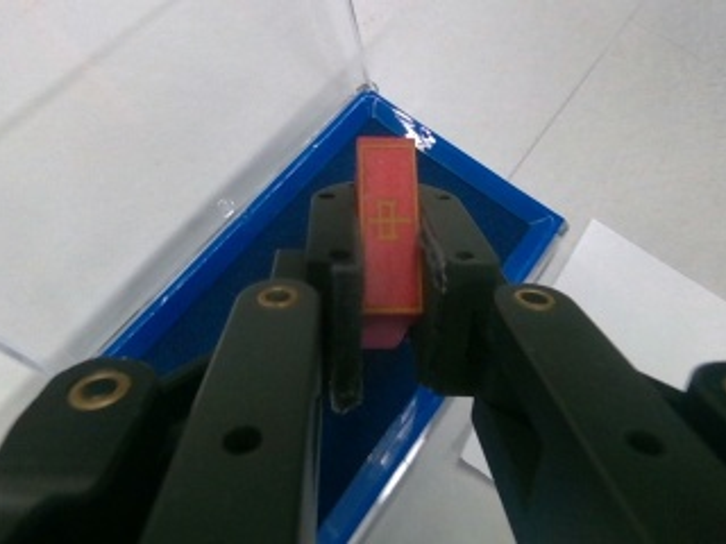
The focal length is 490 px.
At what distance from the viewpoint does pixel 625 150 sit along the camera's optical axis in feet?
0.651

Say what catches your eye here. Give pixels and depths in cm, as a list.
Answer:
- small red block (389, 232): 10.1 cm
- blue tray (500, 227): 16.2 cm

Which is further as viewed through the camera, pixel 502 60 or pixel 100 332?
pixel 502 60

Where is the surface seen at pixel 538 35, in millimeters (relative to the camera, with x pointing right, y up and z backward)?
(77, 104, -217)

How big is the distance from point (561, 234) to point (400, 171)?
8.3 cm

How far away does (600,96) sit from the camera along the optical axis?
207 mm

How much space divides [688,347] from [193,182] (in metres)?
0.180

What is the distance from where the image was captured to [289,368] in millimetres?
64

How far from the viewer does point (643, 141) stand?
20.1cm

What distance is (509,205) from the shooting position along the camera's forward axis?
166 mm

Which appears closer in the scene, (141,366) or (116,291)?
(141,366)

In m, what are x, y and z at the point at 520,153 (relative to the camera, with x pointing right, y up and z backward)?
(0.061, 0.046, -0.192)

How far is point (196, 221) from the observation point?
0.548 ft

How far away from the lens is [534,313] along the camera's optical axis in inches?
3.02

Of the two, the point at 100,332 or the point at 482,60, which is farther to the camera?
the point at 482,60

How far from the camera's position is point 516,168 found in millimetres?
189

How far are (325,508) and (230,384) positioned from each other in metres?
0.080

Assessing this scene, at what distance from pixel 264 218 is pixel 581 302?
111 millimetres
